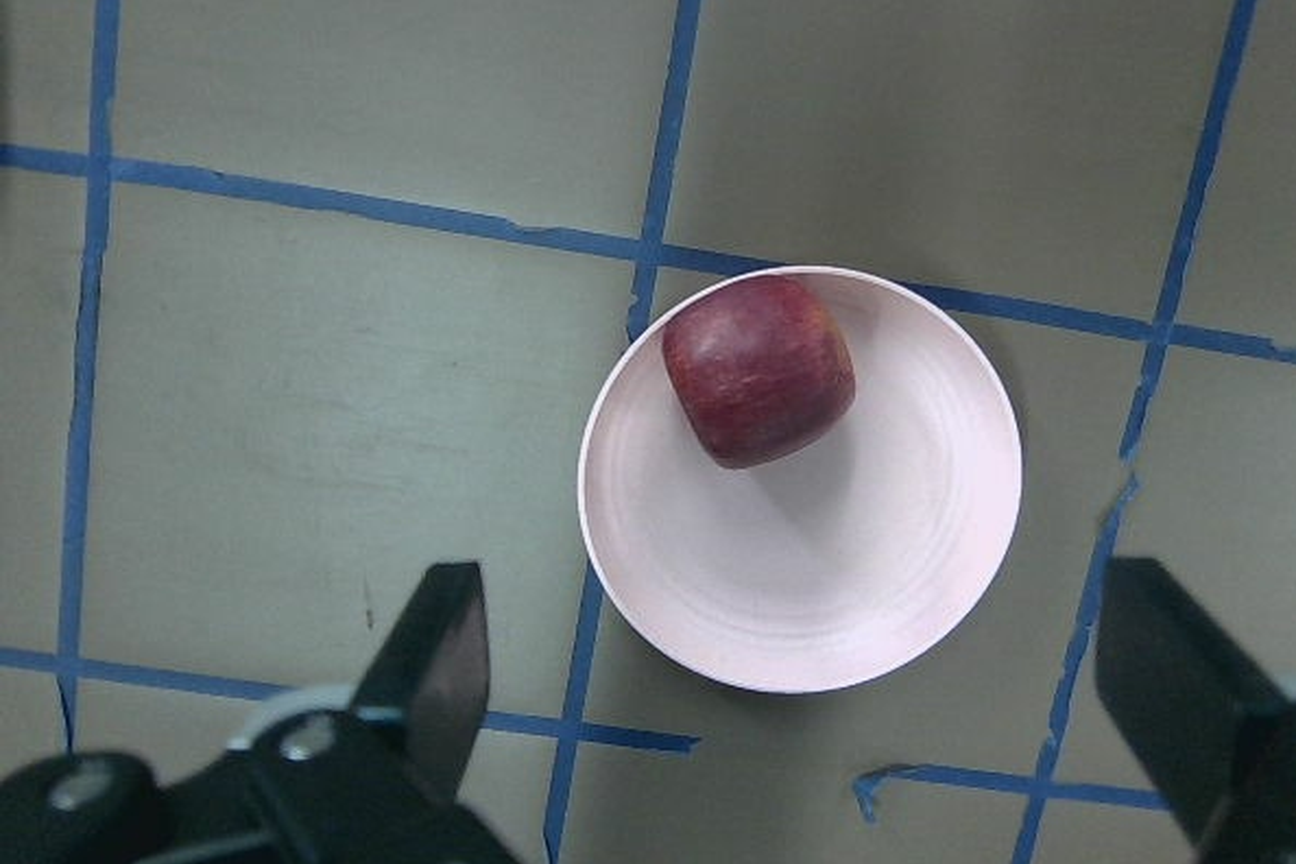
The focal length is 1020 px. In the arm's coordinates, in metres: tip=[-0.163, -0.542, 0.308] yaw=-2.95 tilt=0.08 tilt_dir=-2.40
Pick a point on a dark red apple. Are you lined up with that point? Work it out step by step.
Dark red apple: pixel (758, 365)
Going straight down, the gripper lands at: (718, 341)
Gap right in the picture: about 0.015 m
Gap up in the picture: about -0.009 m
Picture right, in the arm's axes = (cos(yaw), sin(yaw)) = (cos(-2.95), sin(-2.95)) = (-0.982, -0.190)
Picture up, in the arm's axes = (-sin(yaw), cos(yaw)) = (0.190, -0.982)
Move = gap right * picture right + gap up * picture up = 0.015 * (-0.982, -0.190) + (-0.009) * (0.190, -0.982) = (-0.016, 0.006) m
Target = tip + move = (-0.163, -0.542) + (-0.016, 0.006) = (-0.179, -0.536) m
Length of the move = sqrt((-0.016)^2 + 0.006^2) = 0.017 m
Lined up (within 0.02 m)? 0.017 < 0.02, so yes
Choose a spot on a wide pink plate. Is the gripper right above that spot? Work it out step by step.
Wide pink plate: pixel (801, 572)
Going straight down, the gripper lands at: (718, 341)
Gap right in the picture: about 0.040 m
Gap up in the picture: about -0.124 m
Picture right, in the arm's axes = (cos(yaw), sin(yaw)) = (cos(-2.95), sin(-2.95)) = (-0.982, -0.190)
Picture up, in the arm's axes = (-sin(yaw), cos(yaw)) = (0.190, -0.982)
Move = gap right * picture right + gap up * picture up = 0.040 * (-0.982, -0.190) + (-0.124) * (0.190, -0.982) = (-0.063, 0.114) m
Target = tip + move = (-0.163, -0.542) + (-0.063, 0.114) = (-0.226, -0.428) m
Length of the move = sqrt((-0.063)^2 + 0.114^2) = 0.130 m
Lined up (within 0.02 m)? 0.130 >= 0.02, so no
